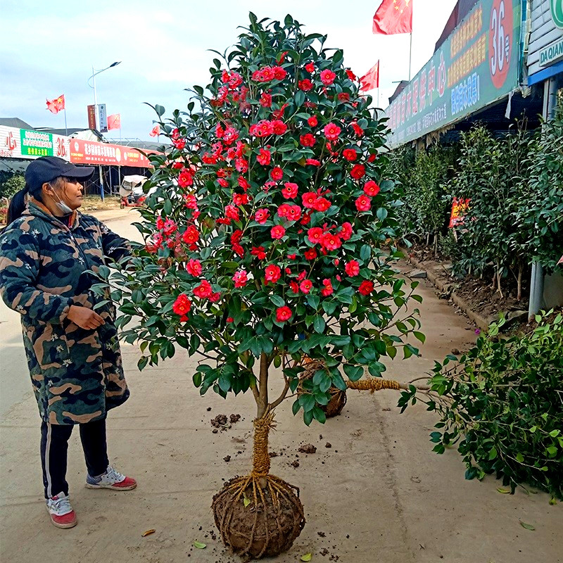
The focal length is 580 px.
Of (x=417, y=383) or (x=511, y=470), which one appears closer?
(x=511, y=470)

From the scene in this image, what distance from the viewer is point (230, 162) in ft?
7.20

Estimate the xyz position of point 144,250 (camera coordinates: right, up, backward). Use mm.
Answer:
(-553, 124, -2350)

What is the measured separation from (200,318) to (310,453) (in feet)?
5.16

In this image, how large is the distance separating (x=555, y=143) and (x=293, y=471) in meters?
3.12

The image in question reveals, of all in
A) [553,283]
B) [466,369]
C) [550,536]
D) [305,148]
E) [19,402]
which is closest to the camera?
[305,148]

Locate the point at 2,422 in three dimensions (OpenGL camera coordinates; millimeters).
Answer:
(-1912, -967, -3986)

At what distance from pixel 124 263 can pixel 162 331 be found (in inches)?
16.2

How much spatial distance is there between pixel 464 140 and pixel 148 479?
17.4 ft

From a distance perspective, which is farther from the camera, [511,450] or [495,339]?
[495,339]

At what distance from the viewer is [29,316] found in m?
2.48

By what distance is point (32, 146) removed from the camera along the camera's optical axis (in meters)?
20.5

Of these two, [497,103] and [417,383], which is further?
[497,103]

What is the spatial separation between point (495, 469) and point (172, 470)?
68.2 inches

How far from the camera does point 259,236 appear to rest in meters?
2.13

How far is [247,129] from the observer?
83.9 inches

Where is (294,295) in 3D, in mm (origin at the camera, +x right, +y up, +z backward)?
(44, -47, -1986)

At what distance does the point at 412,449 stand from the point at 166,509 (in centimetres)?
147

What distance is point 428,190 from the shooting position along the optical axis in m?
9.41

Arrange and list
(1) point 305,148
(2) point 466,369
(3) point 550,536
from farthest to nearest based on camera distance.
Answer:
(2) point 466,369, (3) point 550,536, (1) point 305,148

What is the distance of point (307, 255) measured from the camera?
200cm

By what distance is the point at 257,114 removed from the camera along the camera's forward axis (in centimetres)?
212

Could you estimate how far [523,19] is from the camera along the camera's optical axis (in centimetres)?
504
